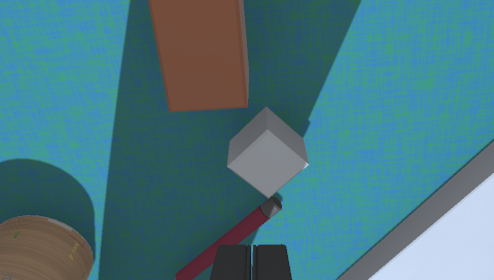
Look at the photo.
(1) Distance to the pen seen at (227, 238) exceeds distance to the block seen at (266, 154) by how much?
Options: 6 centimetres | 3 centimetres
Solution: 6 centimetres
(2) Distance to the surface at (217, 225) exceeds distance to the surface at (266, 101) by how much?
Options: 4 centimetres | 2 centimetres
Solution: 4 centimetres
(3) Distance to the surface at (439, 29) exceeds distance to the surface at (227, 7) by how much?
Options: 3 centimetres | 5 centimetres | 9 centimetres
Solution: 5 centimetres
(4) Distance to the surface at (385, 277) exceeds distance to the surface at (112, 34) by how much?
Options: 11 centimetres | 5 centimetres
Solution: 5 centimetres
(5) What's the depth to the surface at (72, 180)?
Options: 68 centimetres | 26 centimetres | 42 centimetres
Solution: 26 centimetres
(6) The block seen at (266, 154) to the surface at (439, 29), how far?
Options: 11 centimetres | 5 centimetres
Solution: 11 centimetres
